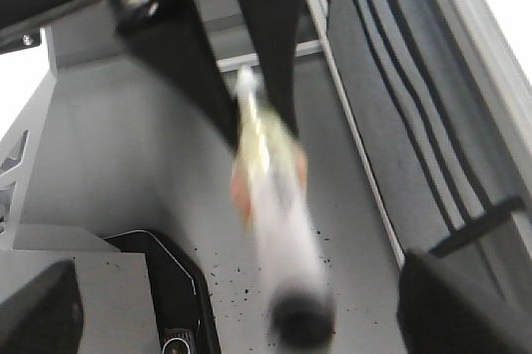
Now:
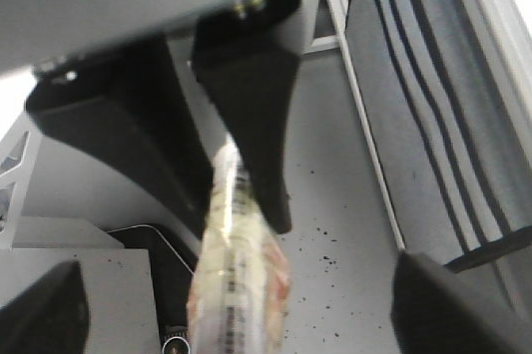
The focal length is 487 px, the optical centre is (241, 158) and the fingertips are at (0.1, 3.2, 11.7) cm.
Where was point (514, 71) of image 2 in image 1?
[481, 49]
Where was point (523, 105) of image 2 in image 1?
[493, 82]
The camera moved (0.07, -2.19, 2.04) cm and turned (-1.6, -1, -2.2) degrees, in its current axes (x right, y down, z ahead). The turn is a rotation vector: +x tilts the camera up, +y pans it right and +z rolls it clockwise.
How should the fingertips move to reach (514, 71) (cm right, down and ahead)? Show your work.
Same point in image 1: (481, 49)
Lens distortion: small
Corrected for the turn = (481, 49) rotated by (1.6, 1, 2.2) degrees = (498, 43)
Shift in y = 43 − 71 = -28 px
Pixels from centre = 43 − 158 = -115 px
Depth = (focal length × move down − pixels from centre × move ahead) / shift = (487 × (-2.19) − (-115) × 2.04) / (-28) = (-1066.53 − (-234.6)) / (-28) = -831.93 / (-28) = 29.7 cm
Right of the camera ≈ 16.4 cm
Down from the camera ≈ -5.3 cm
Offset = (right, down, depth) − fingertips = (16.4, -5.3, 29.7) − (0.1, 3.2, 11.7) = (16.3, -8.5, 18.0) cm
If I closed now, would that point be between the fingertips? no
